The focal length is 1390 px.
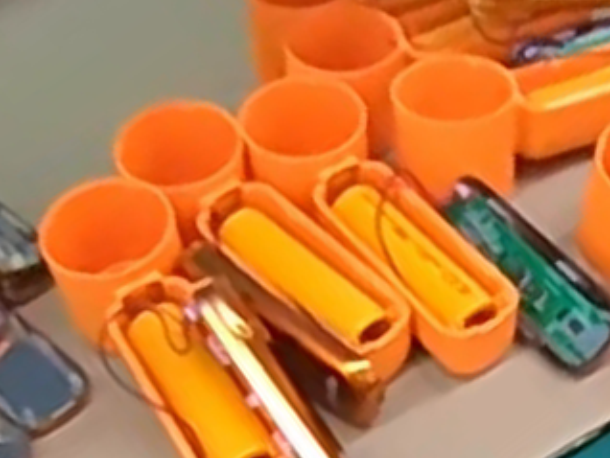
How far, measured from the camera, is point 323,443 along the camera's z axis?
405mm

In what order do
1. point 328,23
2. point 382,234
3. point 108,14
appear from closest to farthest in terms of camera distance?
point 382,234
point 328,23
point 108,14

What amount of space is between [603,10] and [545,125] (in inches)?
2.81

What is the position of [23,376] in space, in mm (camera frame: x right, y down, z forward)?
(-93, 49, 467)

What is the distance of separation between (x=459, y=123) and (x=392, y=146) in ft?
0.086

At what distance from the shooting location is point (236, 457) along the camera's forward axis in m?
0.407

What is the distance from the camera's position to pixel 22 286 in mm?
497

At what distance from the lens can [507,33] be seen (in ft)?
1.719

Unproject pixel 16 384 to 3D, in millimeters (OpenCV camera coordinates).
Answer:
(-95, 51, 465)

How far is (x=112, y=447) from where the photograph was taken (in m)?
0.447

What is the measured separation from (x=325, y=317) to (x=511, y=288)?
60mm

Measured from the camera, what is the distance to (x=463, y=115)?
1.590 ft

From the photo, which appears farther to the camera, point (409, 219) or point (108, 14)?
point (108, 14)

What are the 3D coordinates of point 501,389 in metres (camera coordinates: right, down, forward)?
(0.063, 0.051, 0.440)

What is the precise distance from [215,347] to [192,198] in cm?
7.3

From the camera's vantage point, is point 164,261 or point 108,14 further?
point 108,14

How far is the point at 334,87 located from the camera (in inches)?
19.47

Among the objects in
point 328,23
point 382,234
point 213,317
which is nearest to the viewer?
point 213,317

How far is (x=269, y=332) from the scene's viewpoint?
0.434m

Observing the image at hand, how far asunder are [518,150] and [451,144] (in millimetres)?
32

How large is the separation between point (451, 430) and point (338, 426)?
0.036 metres

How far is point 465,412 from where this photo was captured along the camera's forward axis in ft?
1.430

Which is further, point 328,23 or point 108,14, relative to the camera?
point 108,14
